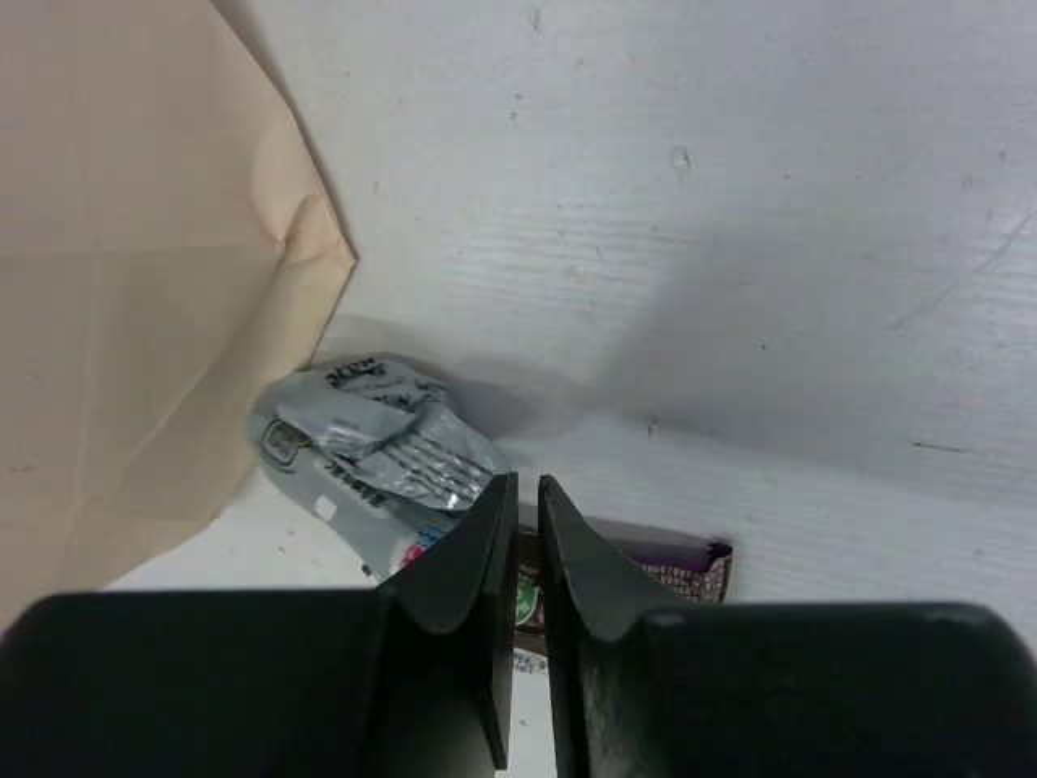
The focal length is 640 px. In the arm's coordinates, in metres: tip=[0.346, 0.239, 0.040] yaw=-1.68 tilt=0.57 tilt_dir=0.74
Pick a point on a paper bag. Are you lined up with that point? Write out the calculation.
Paper bag: at (174, 255)
Going straight down, the gripper lands at: (573, 418)
Error right in the image ≈ -0.079 m
Error up in the image ≈ 0.048 m
Image right, in the arm's axes = (cos(yaw), sin(yaw)) = (cos(-1.68), sin(-1.68)) = (-0.109, -0.994)
Image up, in the arm's axes = (-sin(yaw), cos(yaw)) = (0.994, -0.109)
Move = error right × image right + error up × image up = -0.079 × (-0.109, -0.994) + 0.048 × (0.994, -0.109) = (0.056, 0.073) m
New position = tip + move = (0.346, 0.239) + (0.056, 0.073) = (0.402, 0.312) m
Distance to move = √(0.056² + 0.073²) = 0.092 m
Lined up (within 0.02 m)? 0.092 ≥ 0.02, so no
